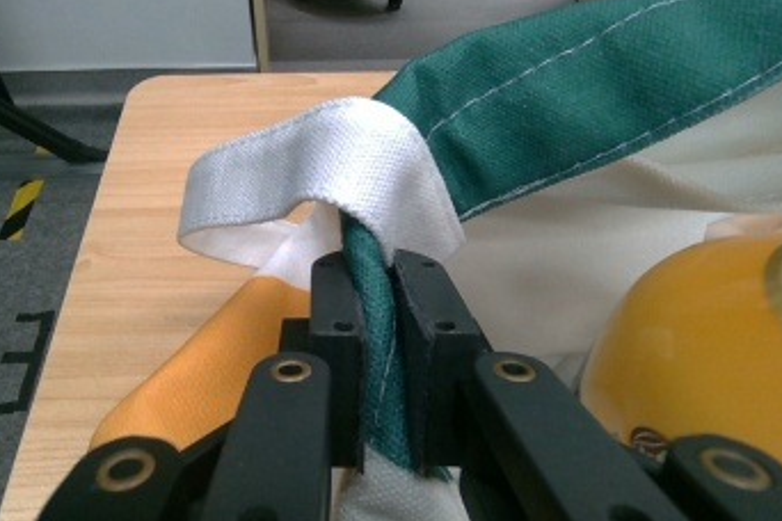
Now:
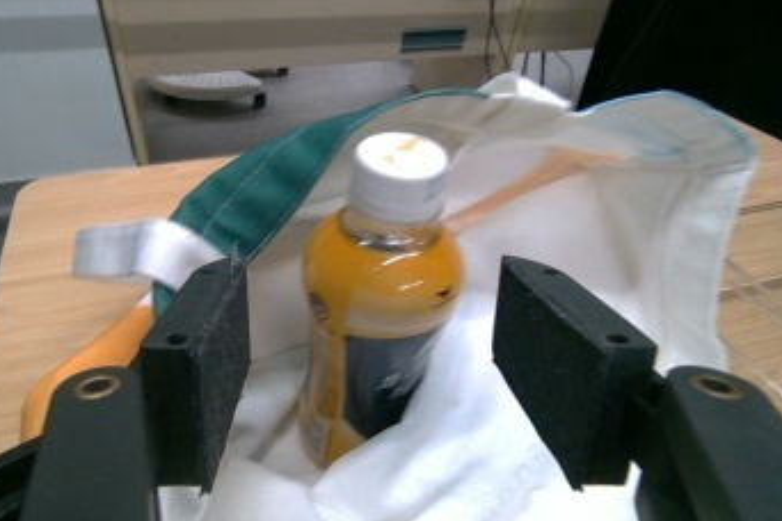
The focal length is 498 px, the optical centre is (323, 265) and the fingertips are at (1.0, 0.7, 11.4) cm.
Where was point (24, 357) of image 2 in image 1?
[118, 319]
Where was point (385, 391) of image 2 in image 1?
out of view
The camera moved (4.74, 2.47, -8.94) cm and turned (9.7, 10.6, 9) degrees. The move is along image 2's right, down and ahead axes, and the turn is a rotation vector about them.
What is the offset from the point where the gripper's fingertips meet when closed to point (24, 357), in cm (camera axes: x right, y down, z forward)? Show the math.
Same point in image 1: (118, 319)
Lens distortion: small
Corrected for the turn = (118, 319) rotated by (-9.7, -10.6, -9) degrees = (9, 462)
Parallax in y = 462 - 357 = 105 px
Pixels from centre = 462 - 265 = 197 px
Depth = (focal length * move down - pixels from centre * move ahead) / parallax = (498 * 2.47 - 197 * (-8.94)) / 105 = (1230.06 - (-1761.18)) / 105 = 2991.24 / 105 = 28.5 cm
Right of the camera ~ -17.3 cm
Down from the camera ~ 5.3 cm
Offset = (right, down, depth) - fingertips = (-17.3, 5.3, 28.5) - (1.0, 0.7, 11.4) = (-18.3, 4.6, 17.1) cm
Would the fingertips close on that exact spot? no
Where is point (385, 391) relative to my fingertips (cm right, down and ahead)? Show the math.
Same point in image 1: out of view, so can't triangulate
Depth by eye ~ 19.8 cm
Right of the camera = (x - centre x) * depth / focal length = (385 - 323) * 19.8 / 498 = 2.5 cm
Down from the camera = (y - centre y) * depth / focal length = (391 - 265) * 19.8 / 498 = 5.0 cm
Offset = (right, down, depth) - fingertips = (2.5, 5.0, 19.8) - (1.0, 0.7, 11.4) = (1.5, 4.3, 8.4) cm
Would the fingertips close on that exact spot? no
